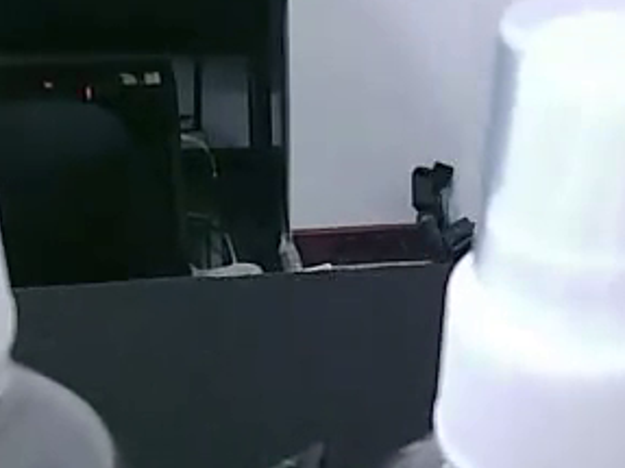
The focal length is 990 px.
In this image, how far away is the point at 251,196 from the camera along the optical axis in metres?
1.690

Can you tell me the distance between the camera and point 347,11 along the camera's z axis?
1541 mm

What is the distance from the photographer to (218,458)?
267 millimetres

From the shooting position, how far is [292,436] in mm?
272

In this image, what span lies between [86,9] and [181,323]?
1.254 meters

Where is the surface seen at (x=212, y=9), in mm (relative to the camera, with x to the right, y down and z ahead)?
(-147, -335, 1546)

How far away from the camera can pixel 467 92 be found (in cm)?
155.7

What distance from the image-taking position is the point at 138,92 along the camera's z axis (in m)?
1.548

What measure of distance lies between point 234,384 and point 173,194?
1.209 metres

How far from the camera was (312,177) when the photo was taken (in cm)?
168.1

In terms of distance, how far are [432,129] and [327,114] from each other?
0.564ft

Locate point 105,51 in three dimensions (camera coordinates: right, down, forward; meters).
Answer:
(-0.299, -0.266, 1.525)

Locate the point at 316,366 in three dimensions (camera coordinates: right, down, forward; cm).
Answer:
(0.1, 4.0, 29.6)

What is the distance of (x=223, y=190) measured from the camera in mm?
1694

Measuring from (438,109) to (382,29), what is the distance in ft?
0.521

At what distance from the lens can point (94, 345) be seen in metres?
0.309

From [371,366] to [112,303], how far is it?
0.088 meters

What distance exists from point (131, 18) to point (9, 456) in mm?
1464
